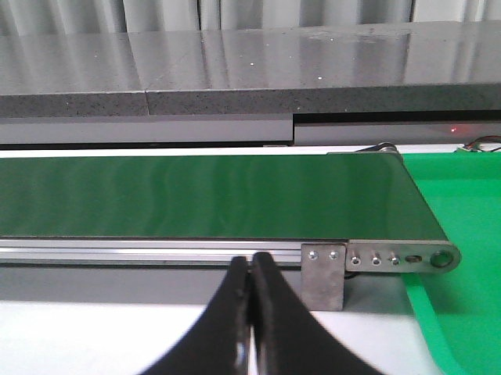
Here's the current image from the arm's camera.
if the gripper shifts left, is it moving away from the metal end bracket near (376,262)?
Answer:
Yes
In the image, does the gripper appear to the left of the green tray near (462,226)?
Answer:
Yes
